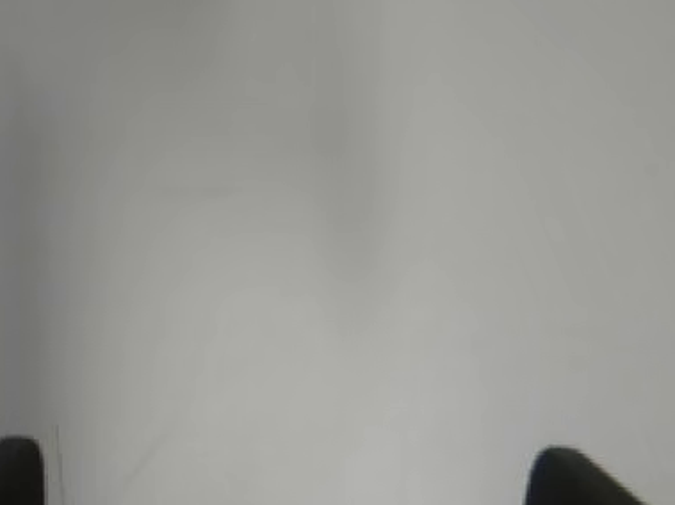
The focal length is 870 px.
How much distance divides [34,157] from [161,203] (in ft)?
0.174

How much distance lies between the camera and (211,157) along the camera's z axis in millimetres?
342

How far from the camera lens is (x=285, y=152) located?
343 millimetres

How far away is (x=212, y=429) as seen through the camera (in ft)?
1.130

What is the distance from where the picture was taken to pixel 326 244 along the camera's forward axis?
13.58 inches

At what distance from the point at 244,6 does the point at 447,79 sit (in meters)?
0.084

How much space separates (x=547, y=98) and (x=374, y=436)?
148 mm

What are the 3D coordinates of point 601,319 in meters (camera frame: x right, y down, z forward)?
(0.102, 0.026, 0.351)

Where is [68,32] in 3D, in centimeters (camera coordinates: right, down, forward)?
(-10.5, -8.6, 33.8)

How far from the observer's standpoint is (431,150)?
34.6 cm

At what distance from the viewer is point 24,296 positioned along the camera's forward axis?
0.339m

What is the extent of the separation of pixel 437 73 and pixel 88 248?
0.502ft

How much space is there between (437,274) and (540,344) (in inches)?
1.91

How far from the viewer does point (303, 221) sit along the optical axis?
344mm

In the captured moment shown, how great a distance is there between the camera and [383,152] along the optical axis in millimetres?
345

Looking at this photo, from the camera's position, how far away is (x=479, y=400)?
0.349 metres

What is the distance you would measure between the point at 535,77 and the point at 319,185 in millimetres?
93

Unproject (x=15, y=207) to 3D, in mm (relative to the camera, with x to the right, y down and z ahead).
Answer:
(-127, -18, 338)
